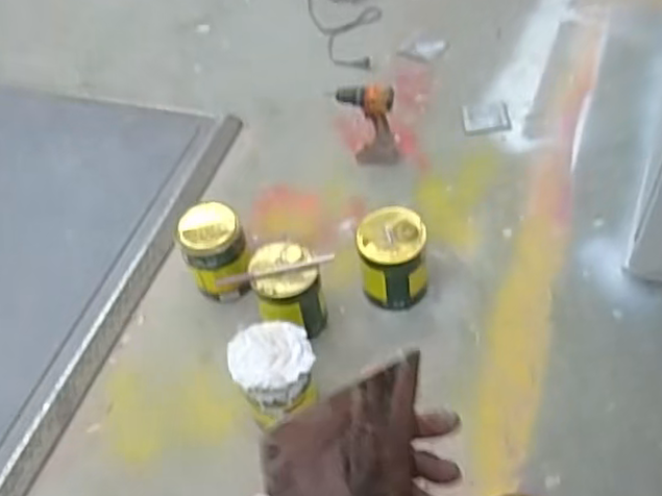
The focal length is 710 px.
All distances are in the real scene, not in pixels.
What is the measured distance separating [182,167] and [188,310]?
522mm

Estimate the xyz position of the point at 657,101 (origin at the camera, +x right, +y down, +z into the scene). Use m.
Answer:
(0.983, -0.433, 2.201)

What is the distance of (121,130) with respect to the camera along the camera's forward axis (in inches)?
92.70

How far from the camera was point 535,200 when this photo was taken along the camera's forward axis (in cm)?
200.8

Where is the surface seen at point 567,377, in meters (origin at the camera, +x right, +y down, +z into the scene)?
(0.541, 0.298, 1.594)

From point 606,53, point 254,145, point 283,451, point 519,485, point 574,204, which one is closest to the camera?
point 283,451

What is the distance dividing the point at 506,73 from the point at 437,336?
110.4 centimetres

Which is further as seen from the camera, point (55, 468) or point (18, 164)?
point (18, 164)

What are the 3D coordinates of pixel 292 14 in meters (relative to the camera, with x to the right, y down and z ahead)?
(-0.140, -0.844, 2.709)

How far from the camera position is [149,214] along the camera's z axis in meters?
2.071

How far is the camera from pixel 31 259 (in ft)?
6.602

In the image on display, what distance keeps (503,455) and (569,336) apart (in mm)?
339

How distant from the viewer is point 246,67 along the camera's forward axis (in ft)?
8.158

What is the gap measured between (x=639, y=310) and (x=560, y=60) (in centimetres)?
102.1

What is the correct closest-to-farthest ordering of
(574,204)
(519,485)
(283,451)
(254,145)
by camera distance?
(283,451)
(519,485)
(574,204)
(254,145)

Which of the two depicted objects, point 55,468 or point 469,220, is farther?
point 469,220

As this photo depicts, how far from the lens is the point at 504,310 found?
1751 millimetres

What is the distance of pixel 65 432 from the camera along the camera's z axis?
1654 millimetres

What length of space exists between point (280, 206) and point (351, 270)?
35.6 centimetres

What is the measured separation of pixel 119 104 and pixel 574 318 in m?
1.659

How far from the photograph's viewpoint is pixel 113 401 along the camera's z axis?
1.718m

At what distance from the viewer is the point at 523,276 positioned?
71.60 inches

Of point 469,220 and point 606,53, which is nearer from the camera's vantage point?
point 469,220
